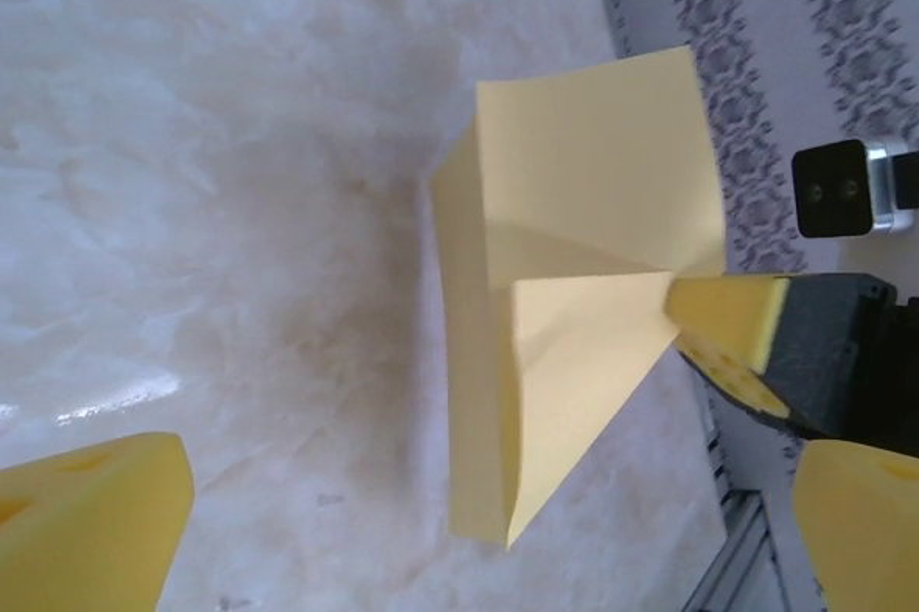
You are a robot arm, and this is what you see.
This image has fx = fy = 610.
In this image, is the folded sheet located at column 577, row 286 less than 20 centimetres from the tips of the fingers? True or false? True.
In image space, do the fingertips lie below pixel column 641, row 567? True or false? False.
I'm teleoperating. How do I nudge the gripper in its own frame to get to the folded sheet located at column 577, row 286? Right 2.8 centimetres; down 3.0 centimetres; forward 10.8 centimetres.
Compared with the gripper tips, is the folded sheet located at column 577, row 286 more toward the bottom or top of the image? Top.
